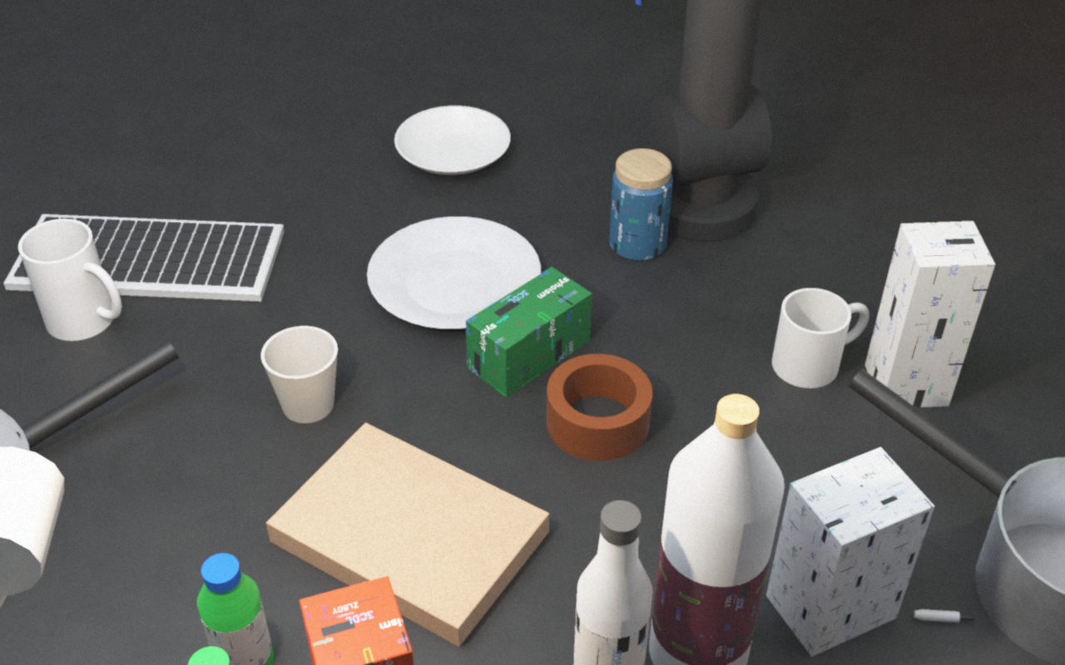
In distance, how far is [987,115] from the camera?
1769 millimetres

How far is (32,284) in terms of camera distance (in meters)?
1.390

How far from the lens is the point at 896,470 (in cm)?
108.3

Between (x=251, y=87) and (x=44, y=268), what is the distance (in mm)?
548

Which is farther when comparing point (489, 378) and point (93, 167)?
point (93, 167)

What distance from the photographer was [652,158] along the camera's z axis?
1.484 metres

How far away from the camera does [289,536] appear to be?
1.197 m

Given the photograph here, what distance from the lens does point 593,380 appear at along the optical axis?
1.354 m

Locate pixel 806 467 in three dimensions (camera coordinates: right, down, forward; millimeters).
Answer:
(278, 137, 1298)

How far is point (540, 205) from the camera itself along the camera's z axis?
5.302 feet

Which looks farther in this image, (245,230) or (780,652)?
(245,230)

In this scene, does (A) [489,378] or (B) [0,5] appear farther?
(B) [0,5]

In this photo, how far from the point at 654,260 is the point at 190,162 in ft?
2.064

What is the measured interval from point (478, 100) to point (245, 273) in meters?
0.474

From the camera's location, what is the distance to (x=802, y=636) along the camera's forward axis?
114.0 cm

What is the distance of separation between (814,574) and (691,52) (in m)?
0.632

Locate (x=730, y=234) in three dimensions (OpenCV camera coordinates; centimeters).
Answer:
(24.1, -11.9, 156.1)
